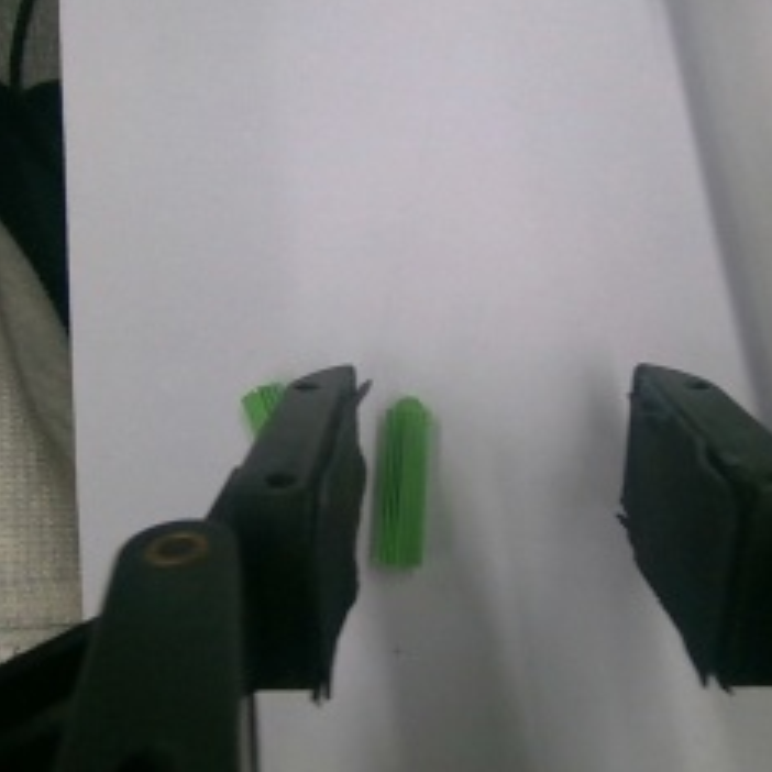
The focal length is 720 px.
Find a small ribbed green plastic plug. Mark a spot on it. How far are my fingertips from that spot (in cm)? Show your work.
Where the fingertips would meet: at (487, 417), depth ≈ 11.2 cm
Small ribbed green plastic plug: at (400, 480), depth ≈ 10.9 cm
Ahead = object depth - fingertip depth = 10.9 - 11.2 = -0.3 cm
Right of the fingertips ≈ -1.3 cm
Down from the fingertips ≈ 0.9 cm
Straight-line distance = sqrt(ahead^2 + right^2 + down^2) = sqrt((-0.3)^2 + (-1.3)^2 + 0.9^2) = 1.6 cm
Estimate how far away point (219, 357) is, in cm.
12.0
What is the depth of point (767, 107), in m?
0.12
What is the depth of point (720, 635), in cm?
7.1
